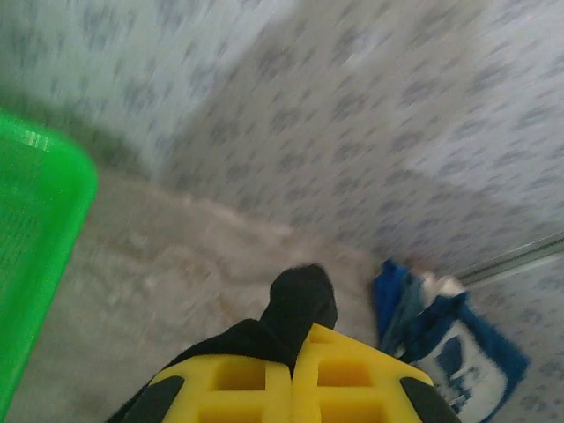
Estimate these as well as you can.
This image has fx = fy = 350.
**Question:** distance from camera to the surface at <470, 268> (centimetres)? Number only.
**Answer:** 91.0

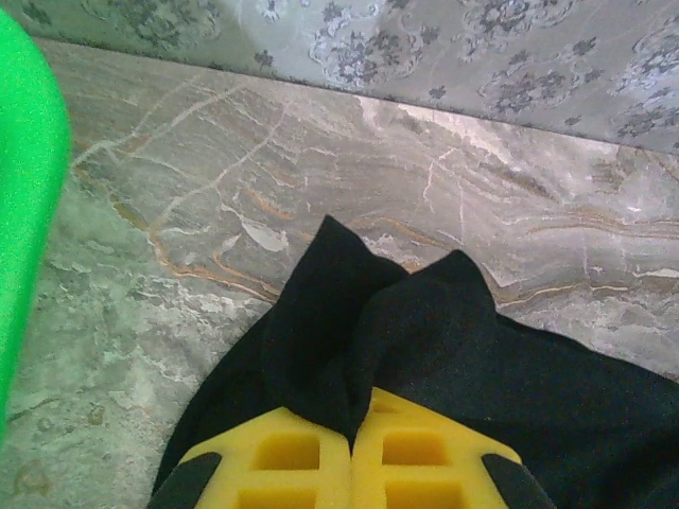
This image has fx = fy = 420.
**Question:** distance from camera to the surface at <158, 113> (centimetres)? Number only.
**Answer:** 23.4

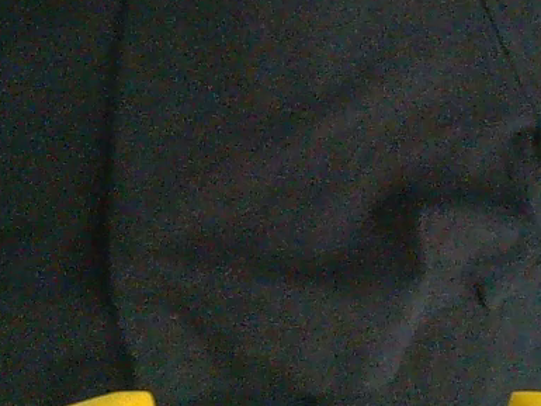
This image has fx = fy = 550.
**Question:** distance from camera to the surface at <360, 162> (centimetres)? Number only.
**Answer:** 19.7

